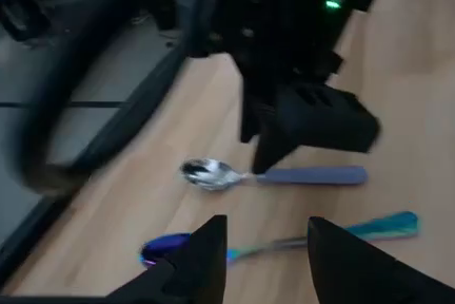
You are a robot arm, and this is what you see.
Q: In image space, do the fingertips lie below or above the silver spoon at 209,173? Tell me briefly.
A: In the photo, the fingertips are below the silver spoon at 209,173.
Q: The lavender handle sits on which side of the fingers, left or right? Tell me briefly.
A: From what I can see, right.
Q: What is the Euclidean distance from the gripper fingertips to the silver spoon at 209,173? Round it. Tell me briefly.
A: 8 in, roughly.
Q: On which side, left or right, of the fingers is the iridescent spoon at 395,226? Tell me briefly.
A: Looks like right.
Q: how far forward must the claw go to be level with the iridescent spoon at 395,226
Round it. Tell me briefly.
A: It's 5 in.
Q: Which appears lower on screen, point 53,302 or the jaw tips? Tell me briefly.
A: Point 53,302 is lower in the frame.
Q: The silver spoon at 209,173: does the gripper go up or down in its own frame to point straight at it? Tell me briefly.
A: The gripper should go down.
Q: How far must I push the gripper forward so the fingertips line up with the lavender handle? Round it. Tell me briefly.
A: 7 in ahead.
